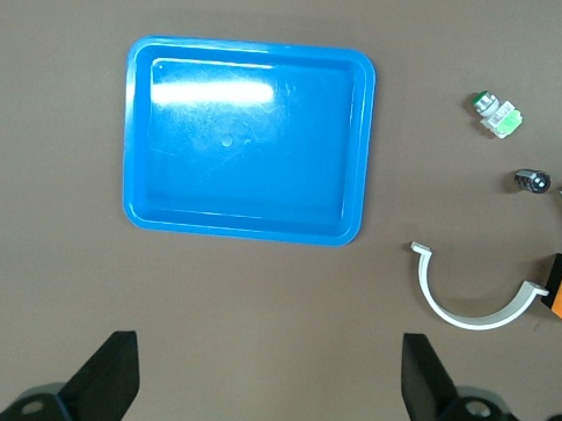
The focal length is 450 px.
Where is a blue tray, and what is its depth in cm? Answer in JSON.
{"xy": [246, 135], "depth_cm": 63.2}
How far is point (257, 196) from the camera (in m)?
0.64
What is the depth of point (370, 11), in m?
0.60
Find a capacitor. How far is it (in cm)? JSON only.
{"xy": [534, 181], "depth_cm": 57.8}
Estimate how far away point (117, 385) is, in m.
0.14
